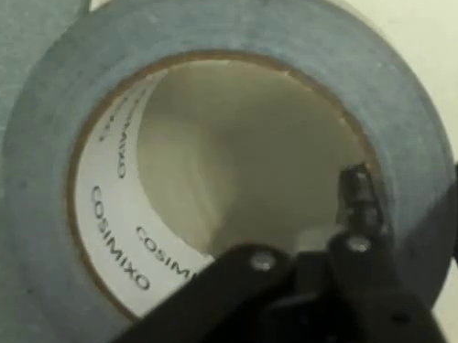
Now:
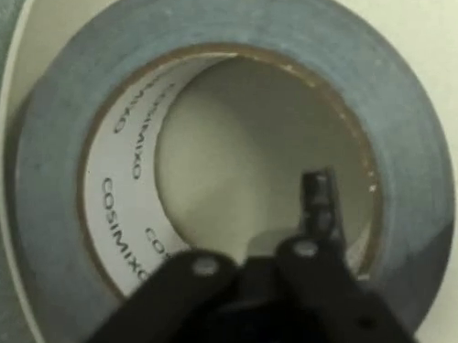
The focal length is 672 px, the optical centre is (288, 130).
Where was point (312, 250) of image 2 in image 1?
on the gripper
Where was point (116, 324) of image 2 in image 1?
on the gripper
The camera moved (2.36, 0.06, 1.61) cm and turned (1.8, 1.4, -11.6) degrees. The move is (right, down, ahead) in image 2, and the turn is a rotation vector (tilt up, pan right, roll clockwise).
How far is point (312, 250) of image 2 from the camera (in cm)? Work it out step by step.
In image 1: it moves with the camera, so can't triangulate
Depth by eye: about 12.4 cm
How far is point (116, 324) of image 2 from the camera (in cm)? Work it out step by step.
In image 1: it moves with the camera, so can't triangulate
Depth by eye: about 10.3 cm
